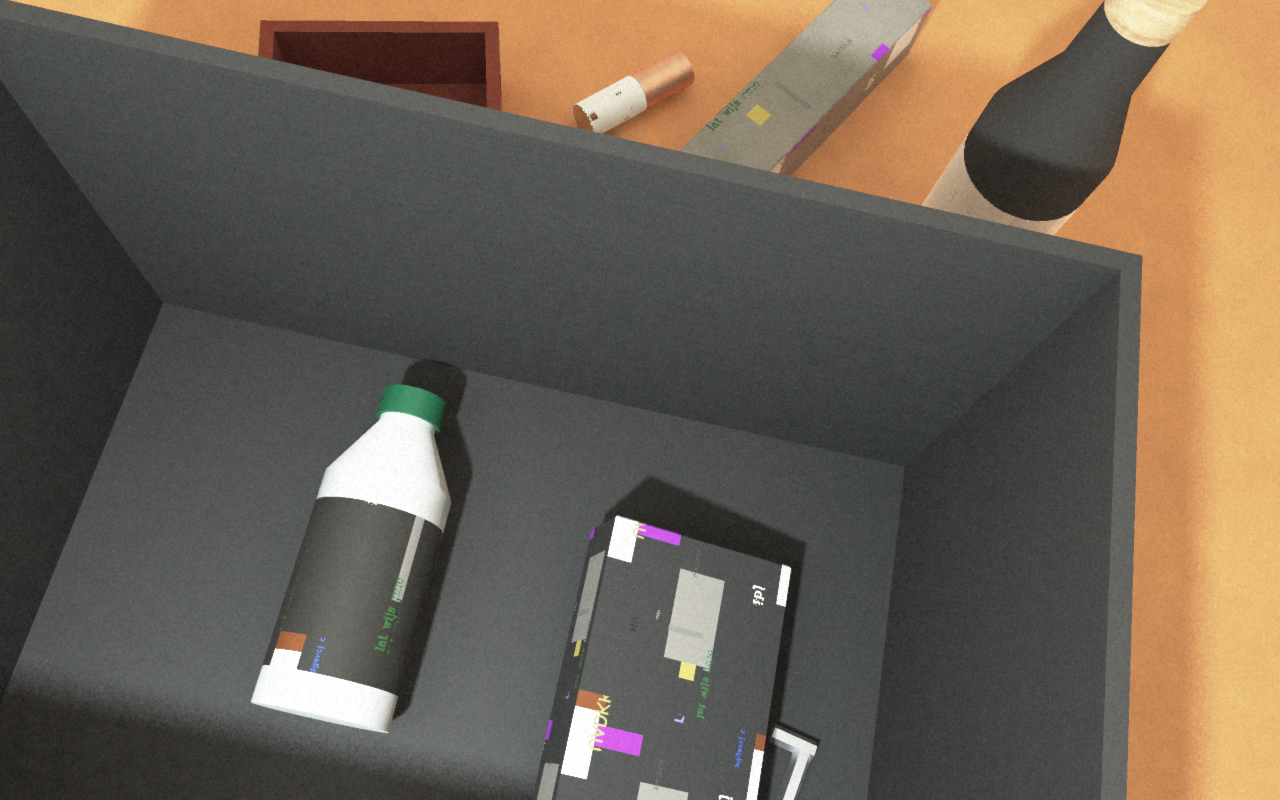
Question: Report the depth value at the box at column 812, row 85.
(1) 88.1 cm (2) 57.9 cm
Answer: (2)

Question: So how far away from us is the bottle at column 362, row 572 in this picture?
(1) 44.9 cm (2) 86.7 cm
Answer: (1)

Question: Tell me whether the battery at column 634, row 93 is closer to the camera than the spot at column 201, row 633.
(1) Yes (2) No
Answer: (2)

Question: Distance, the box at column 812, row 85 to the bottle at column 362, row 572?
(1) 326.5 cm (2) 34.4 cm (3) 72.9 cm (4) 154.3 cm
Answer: (2)

